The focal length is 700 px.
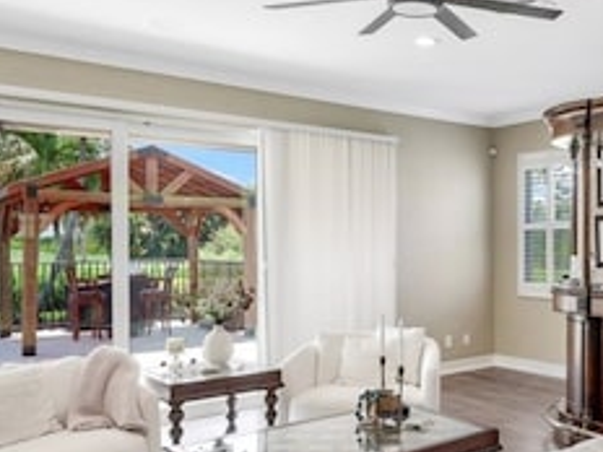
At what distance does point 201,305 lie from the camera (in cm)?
448

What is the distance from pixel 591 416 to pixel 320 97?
3.51m

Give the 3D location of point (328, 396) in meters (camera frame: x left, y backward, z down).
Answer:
(-0.19, -4.13, 0.99)

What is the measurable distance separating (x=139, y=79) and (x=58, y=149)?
723mm

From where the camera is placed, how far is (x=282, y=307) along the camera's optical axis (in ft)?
19.3

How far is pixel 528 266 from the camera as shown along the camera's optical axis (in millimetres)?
6910

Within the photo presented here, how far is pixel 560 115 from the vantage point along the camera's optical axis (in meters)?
4.47

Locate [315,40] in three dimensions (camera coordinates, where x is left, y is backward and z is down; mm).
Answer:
(-152, -4841, -1217)

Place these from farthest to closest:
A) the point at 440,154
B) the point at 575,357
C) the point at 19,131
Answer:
the point at 440,154
the point at 19,131
the point at 575,357

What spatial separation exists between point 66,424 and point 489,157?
197 inches

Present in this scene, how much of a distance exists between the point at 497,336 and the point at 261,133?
3.29 meters

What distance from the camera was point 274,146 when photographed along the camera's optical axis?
5.95m

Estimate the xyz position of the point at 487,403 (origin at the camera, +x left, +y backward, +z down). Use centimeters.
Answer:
(-152, -549, 146)

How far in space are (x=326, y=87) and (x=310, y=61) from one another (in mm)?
757

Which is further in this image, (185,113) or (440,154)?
(440,154)

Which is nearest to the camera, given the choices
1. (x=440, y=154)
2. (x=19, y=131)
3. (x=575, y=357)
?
(x=575, y=357)

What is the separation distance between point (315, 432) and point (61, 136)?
313cm

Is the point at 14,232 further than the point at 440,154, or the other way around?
the point at 440,154

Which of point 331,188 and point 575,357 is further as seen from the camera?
point 331,188

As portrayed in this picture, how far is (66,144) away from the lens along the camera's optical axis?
215 inches

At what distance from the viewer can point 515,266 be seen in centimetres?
703

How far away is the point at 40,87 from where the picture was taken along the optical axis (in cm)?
523

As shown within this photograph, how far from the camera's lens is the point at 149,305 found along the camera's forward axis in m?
5.64
